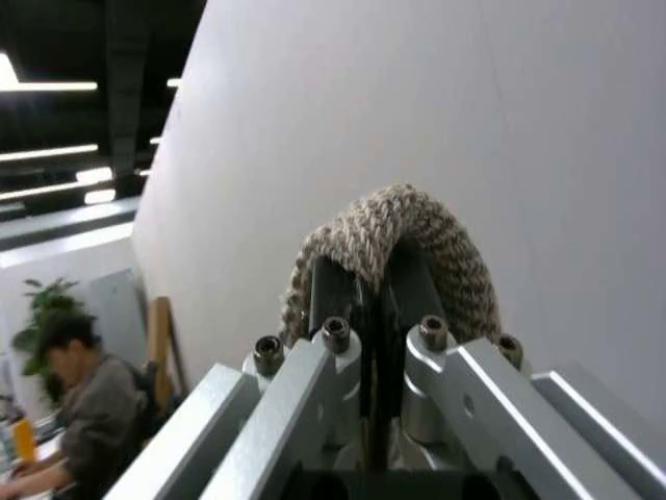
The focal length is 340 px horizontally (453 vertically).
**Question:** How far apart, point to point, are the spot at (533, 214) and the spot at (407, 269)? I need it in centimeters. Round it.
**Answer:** 58 cm

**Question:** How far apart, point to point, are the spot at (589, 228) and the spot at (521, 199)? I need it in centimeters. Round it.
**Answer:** 11 cm

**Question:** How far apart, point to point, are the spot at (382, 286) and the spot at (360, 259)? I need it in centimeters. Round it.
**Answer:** 1 cm

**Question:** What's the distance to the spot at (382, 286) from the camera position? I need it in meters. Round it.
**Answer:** 0.11 m

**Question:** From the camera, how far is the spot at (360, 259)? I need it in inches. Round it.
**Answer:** 4 in

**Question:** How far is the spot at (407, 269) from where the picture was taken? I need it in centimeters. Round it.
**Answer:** 12 cm

